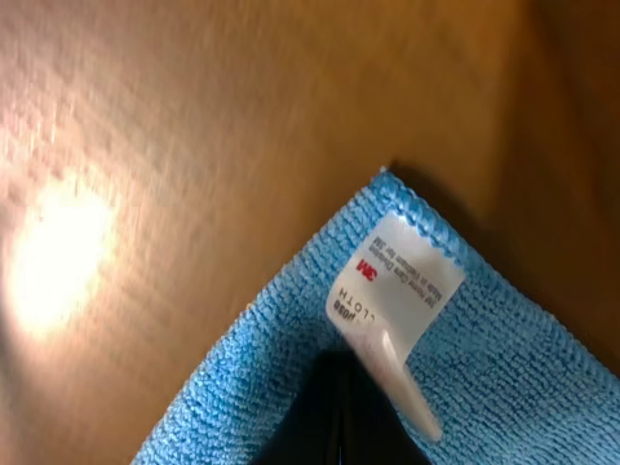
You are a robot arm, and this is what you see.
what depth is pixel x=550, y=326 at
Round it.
The camera is 4 inches from pixel x=550, y=326.
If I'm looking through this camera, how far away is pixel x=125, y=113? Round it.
Looks like 3 inches.
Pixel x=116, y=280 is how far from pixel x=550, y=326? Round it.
That's roughly 4 inches.
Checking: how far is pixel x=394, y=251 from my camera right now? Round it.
It's roughly 3 inches from the lens.
